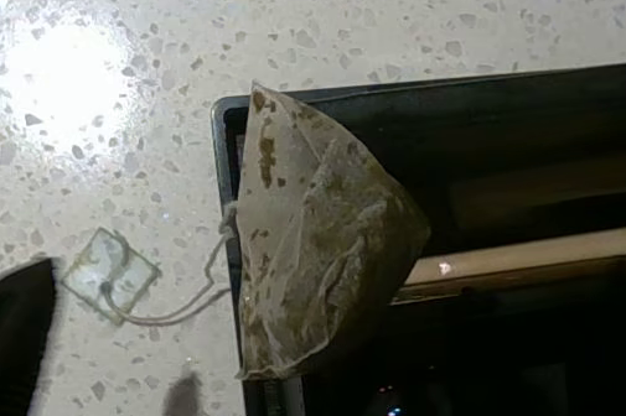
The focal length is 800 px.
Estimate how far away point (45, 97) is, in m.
0.221
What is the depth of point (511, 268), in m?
0.155
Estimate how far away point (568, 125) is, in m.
0.147
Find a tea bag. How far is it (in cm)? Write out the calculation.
Position in the image: (331, 224)
Edge pixels: (332, 120), (332, 355)
Span in pixels = 355 - 120 = 235 px
Actual span: about 3.7 cm
Distance from the camera = focal length * actual span / span in pixels = 800 * 3.7 / 235 = 12.6 cm
